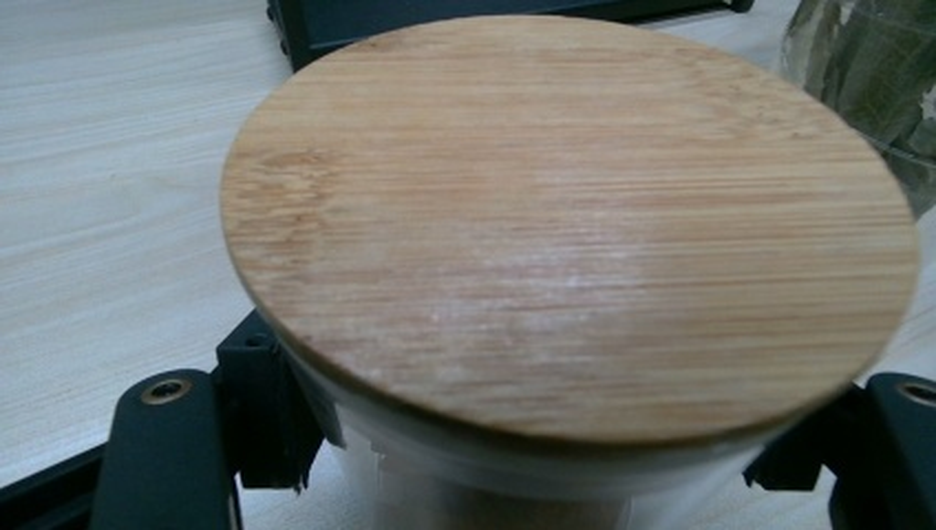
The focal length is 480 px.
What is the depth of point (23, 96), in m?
0.24
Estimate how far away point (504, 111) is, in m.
0.06
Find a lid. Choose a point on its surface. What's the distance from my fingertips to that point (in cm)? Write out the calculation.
Where the fingertips would meet: pixel (508, 297), depth ≈ 11.4 cm
Lid: pixel (561, 221), depth ≈ 4.8 cm
Forward = object depth − fingertip depth = 4.8 − 11.4 = -6.6 cm
Right of the fingertips ≈ 0.0 cm
Down from the fingertips ≈ -1.2 cm
Distance = √(forward² + right² + down²) = √((-6.6)² + 0.0² + (-1.2)²) = 6.7 cm
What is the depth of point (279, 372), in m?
0.07
